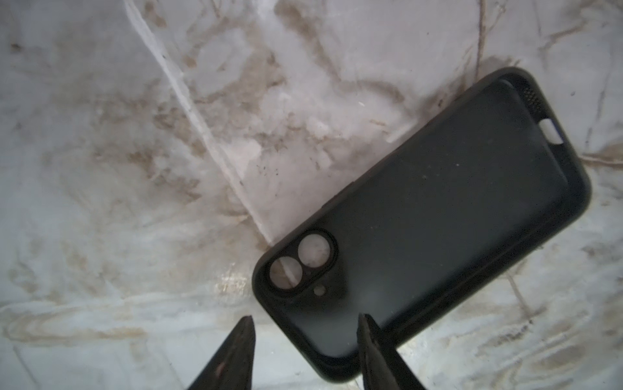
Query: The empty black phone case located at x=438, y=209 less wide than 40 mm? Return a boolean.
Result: False
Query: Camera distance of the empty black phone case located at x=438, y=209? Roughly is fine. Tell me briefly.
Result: I'd say 105 mm.
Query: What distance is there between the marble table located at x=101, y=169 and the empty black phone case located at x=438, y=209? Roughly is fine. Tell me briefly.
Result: Roughly 165 mm in a straight line.
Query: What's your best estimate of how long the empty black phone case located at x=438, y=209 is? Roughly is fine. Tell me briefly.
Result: Looks like 165 mm.
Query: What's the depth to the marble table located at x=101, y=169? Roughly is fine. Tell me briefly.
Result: It's roughly 107 mm from the lens.
